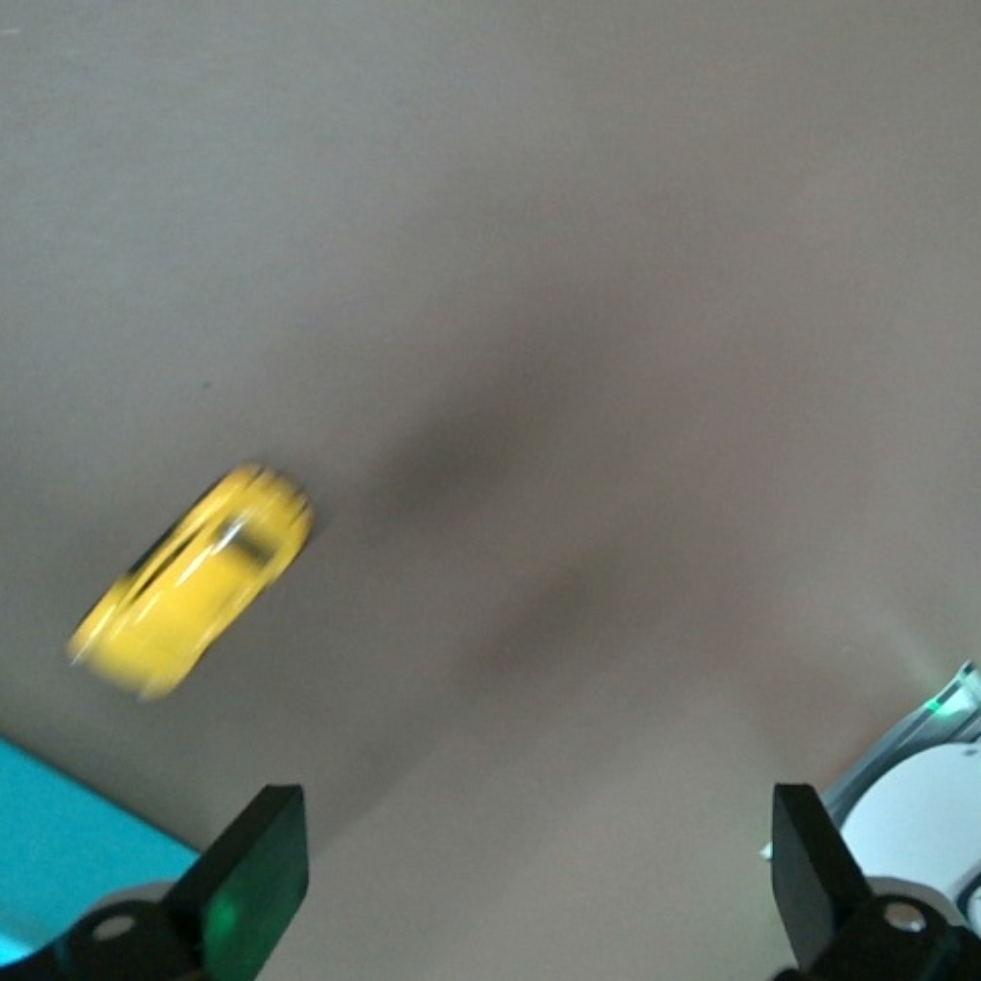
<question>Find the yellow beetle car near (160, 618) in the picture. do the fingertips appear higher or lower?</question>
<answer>Lower</answer>
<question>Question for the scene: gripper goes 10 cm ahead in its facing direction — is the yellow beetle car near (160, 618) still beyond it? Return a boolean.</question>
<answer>True</answer>
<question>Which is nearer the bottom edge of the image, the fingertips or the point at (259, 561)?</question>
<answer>The fingertips</answer>
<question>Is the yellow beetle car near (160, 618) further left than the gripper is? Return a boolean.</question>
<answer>True</answer>
